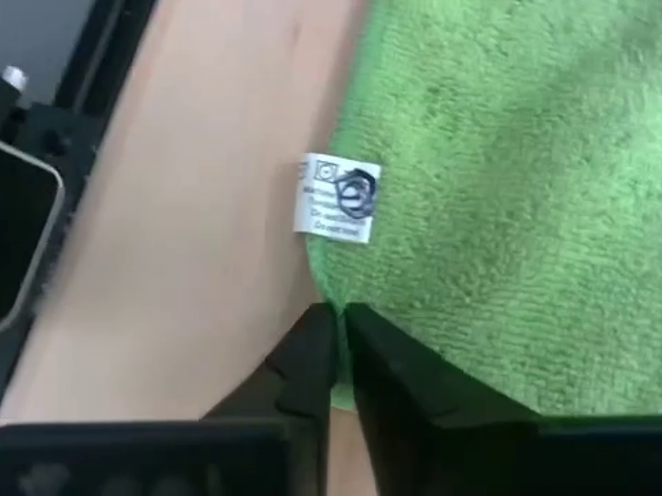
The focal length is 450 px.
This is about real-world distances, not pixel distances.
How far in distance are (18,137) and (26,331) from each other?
0.154 feet

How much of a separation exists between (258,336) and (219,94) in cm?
6.0

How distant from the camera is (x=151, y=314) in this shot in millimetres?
105

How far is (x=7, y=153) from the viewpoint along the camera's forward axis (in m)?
0.088

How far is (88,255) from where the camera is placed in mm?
108

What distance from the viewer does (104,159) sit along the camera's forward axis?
0.365 ft

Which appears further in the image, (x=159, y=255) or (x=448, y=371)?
(x=159, y=255)

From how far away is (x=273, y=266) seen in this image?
0.104 meters

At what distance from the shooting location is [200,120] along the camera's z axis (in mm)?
110

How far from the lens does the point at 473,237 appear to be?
0.102 m

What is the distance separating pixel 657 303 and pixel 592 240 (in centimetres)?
1.9

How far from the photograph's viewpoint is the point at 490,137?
0.107 m

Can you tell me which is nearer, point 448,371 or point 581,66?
point 448,371

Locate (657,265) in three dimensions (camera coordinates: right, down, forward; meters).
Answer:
(0.071, 0.004, 0.102)

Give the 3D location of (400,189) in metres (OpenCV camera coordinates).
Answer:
(0.016, -0.013, 0.105)

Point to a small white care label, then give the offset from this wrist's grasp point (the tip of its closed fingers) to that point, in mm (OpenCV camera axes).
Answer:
(339, 200), offset (-3, -29, -5)
